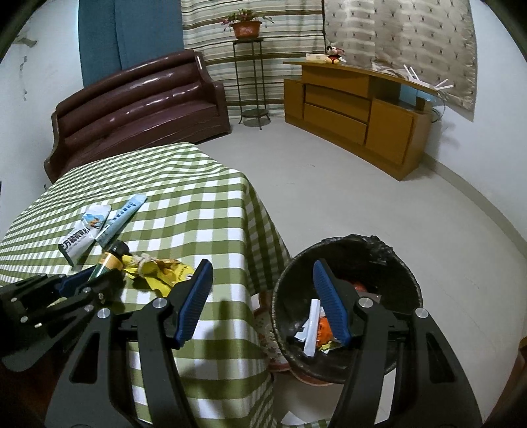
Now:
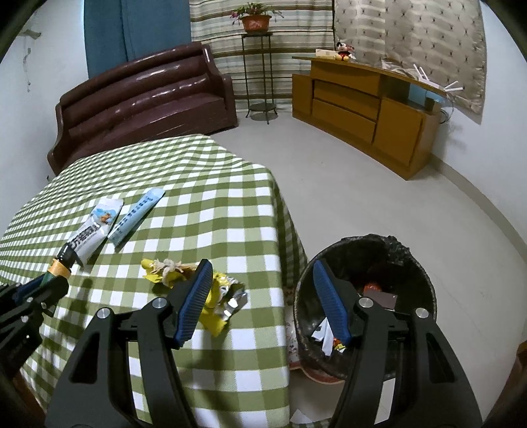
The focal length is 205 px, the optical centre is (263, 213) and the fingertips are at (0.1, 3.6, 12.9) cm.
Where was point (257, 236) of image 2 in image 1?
[224, 236]
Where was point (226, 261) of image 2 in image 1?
[193, 259]
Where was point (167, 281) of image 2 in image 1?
[143, 273]
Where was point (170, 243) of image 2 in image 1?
[149, 243]
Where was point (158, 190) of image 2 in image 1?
[141, 196]
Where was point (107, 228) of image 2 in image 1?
[95, 232]
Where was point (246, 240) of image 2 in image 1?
[214, 239]
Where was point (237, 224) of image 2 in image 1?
[207, 225]
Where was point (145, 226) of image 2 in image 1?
[128, 229]
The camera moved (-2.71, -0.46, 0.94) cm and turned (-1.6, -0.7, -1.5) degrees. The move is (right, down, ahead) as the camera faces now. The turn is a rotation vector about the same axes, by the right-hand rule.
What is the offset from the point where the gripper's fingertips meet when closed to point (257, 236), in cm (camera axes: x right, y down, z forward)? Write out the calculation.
In image 1: (224, 236)
Lens distortion: small
Without the rotation = (224, 236) rotated by (1.6, 0.7, 1.5) degrees = (226, 229)
Parallax in x = 226 - 257 = -31 px
Pixels from centre = 226 - 263 = -37 px
Depth = (focal length × move right - pixels from centre × move ahead) / parallax = (205 × (-2.71) - (-37) × 0.94) / (-31) = (-555.55 - (-34.78)) / (-31) = -520.77 / (-31) = 16.8 cm
Right of the camera = (x - centre x) × depth / focal length = (257 - 263) × 16.8 / 205 = -0.5 cm
Down from the camera = (y - centre y) × depth / focal length = (236 - 213) × 16.8 / 205 = 1.9 cm
Offset = (right, down, depth) - fingertips = (-0.5, 1.9, 16.8) - (0.1, 3.6, 12.9) = (-0.6, -1.7, 3.9) cm
Would closing now pinch that exact spot? no
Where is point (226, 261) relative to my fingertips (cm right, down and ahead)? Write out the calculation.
In image 1: (193, 259)
Lens distortion: too large to triangulate
Depth ≈ 14.8 cm
Right of the camera ≈ -2.8 cm
Down from the camera ≈ 3.7 cm
Offset = (right, down, depth) - fingertips = (-2.8, 3.7, 14.8) - (0.1, 3.6, 12.9) = (-2.9, 0.1, 1.9) cm
Would closing now pinch that exact spot? no
